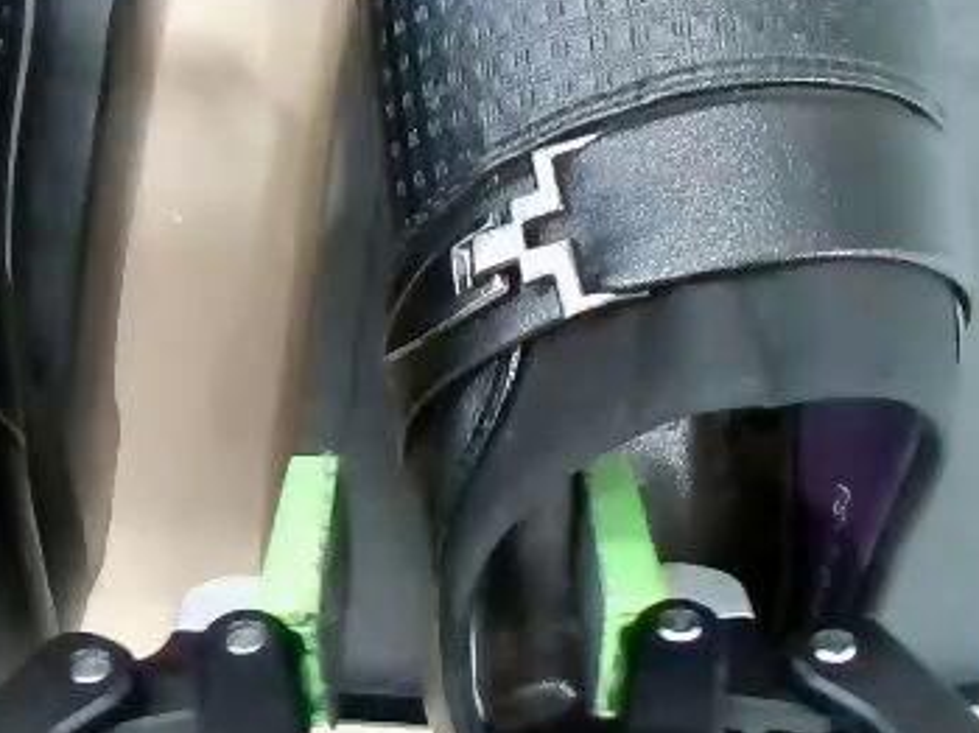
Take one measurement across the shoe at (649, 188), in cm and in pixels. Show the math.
Physical size: about 8.2 cm
Endpoints: (394, 207), (946, 167)
Size in the image = sqrt((946 - 394)^2 + (207 - 167)^2) = 553 px
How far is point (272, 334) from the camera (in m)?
0.28
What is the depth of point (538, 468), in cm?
11.7
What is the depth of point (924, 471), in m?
0.13
